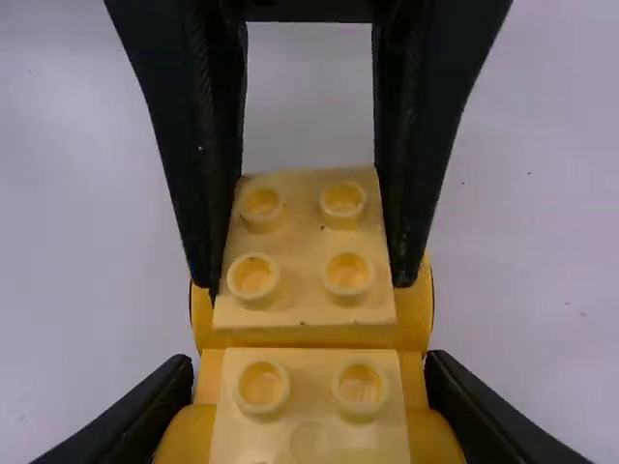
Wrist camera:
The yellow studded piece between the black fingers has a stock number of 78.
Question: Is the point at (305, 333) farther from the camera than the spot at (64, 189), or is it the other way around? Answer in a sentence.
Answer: Of the point at (305, 333) and the spot at (64, 189), the one sitting further away is the spot at (64, 189).

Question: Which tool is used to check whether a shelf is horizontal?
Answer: A spirit level

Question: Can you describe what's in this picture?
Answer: Yellow studded pieces with darker yellow-orange rounded parts behind them sit between black finger-like parts, over a plain pale surface.

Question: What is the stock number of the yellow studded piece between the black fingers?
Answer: Stock number 78

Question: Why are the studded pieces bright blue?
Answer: The studded pieces aren't blue; they are yellow.

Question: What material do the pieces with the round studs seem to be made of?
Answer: They seem to be made of hard plastic.

